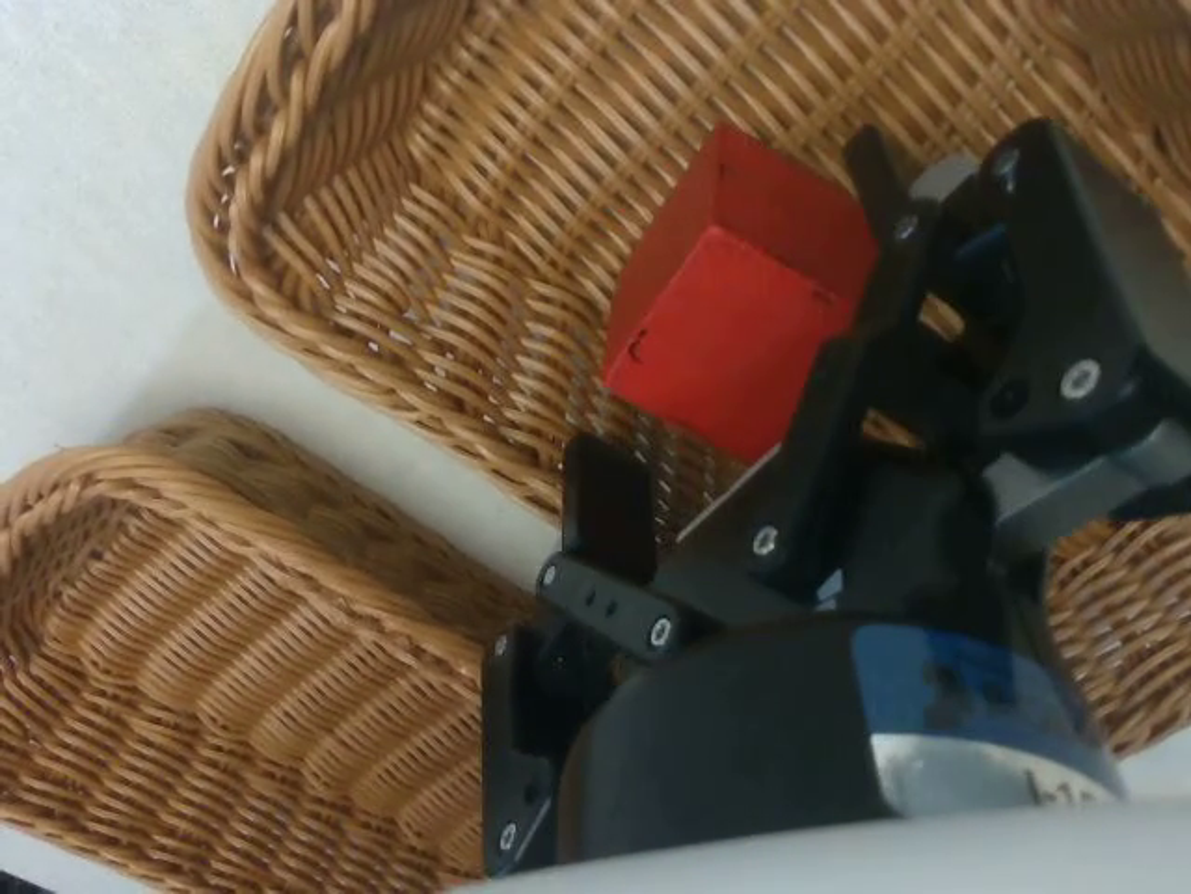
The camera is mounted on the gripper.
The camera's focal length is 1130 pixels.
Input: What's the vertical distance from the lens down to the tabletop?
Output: 276 millimetres
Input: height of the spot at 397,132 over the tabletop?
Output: 20 millimetres
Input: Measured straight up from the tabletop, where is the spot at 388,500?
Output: 0 millimetres
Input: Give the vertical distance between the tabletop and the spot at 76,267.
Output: 0 millimetres
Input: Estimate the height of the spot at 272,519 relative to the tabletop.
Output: 57 millimetres
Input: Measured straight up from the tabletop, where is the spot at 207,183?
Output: 67 millimetres
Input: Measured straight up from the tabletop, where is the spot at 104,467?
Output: 61 millimetres
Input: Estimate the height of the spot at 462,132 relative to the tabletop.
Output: 15 millimetres
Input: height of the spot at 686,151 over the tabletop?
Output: 16 millimetres
